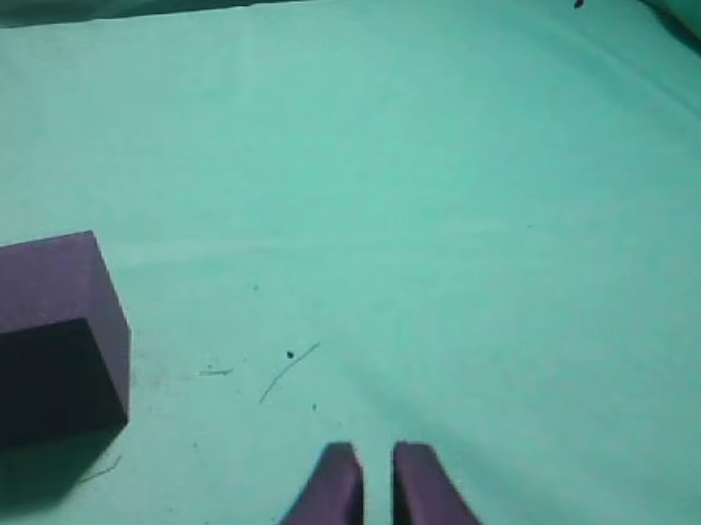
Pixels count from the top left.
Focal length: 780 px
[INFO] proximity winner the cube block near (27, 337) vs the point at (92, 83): the cube block near (27, 337)
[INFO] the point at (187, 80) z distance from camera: 567 millimeters
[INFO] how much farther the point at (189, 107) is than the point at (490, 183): 108 millimeters
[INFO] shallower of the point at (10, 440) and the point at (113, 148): the point at (10, 440)
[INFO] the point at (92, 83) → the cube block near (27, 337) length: 352 millimeters
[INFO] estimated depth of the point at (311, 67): 566 millimeters
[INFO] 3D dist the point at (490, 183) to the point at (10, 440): 263 millimeters
